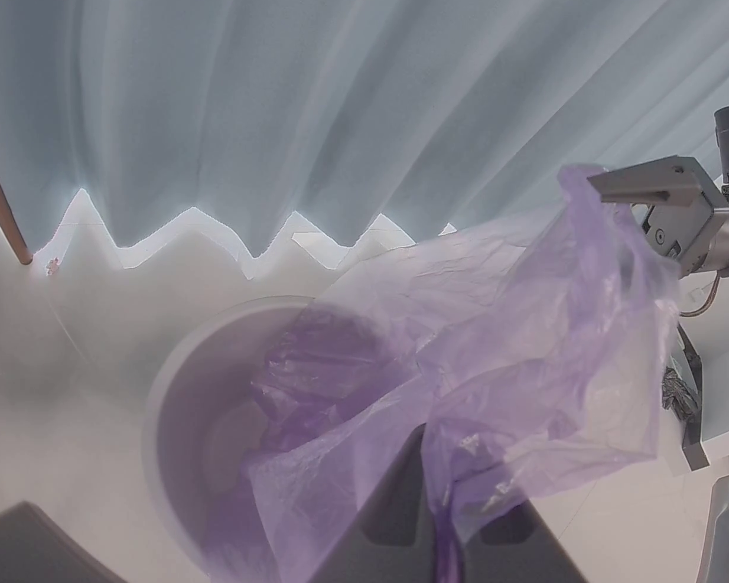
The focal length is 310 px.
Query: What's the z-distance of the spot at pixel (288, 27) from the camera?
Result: 24.2 centimetres
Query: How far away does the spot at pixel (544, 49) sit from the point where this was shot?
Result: 33.3 centimetres
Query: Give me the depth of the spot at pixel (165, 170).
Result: 38.5 centimetres
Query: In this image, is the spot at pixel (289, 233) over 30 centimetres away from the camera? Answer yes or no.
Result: yes
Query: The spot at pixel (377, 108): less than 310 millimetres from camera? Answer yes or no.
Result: no
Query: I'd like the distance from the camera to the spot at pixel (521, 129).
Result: 43.4 centimetres
